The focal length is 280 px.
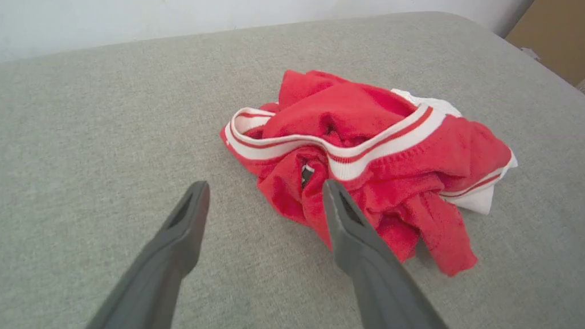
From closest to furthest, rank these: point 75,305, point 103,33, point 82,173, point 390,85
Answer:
point 75,305 → point 82,173 → point 390,85 → point 103,33

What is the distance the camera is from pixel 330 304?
17.4 cm

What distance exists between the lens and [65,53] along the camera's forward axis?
0.917ft

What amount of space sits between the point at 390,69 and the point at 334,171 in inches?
9.82

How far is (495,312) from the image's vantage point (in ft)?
0.654

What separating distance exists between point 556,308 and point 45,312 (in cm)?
35.3

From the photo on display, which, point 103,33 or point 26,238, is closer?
point 26,238

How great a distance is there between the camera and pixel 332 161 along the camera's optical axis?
0.505 ft

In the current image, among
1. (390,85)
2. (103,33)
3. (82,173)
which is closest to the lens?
(82,173)

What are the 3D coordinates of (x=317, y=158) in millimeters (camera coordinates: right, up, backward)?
(15, 4, -169)

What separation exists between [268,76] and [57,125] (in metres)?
0.196

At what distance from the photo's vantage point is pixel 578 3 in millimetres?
700

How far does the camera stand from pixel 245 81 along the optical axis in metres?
0.286

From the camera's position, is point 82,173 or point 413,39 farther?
point 413,39

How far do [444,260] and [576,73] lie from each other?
957 mm

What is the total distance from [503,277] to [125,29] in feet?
1.894

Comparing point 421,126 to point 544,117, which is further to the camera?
point 544,117

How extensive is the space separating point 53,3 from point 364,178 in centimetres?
49.2

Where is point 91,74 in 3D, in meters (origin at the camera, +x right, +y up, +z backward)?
(-0.198, 0.089, -0.261)

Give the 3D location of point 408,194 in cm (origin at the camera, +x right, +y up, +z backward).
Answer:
(6.7, -1.7, -16.5)

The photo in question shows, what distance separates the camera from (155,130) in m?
0.224

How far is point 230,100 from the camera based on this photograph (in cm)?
26.3

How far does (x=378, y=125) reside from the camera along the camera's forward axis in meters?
0.167
